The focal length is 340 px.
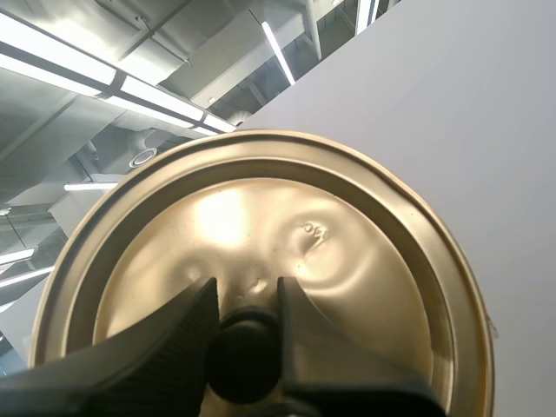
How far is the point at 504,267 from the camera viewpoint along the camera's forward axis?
0.828ft

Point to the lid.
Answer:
(228, 220)

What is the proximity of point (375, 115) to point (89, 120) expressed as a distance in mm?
994

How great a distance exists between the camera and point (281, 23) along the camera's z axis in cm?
151.2

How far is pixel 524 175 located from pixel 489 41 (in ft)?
0.386

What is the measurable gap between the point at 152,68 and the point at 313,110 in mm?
1166

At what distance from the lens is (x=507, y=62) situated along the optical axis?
27.7 cm

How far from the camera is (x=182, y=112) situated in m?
1.134

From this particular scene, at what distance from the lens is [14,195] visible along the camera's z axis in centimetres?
109.6

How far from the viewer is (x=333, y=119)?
29.6cm

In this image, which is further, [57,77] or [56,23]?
[56,23]

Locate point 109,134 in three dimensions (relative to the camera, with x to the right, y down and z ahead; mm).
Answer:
(-591, -249, 1137)

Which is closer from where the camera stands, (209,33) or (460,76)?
(460,76)

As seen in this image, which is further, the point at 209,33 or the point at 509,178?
the point at 209,33

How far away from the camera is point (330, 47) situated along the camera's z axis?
206.6 cm

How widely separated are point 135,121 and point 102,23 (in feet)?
0.997

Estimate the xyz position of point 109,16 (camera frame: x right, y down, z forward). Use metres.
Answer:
(-0.537, -0.587, 1.024)

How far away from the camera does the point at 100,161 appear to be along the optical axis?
113.3cm
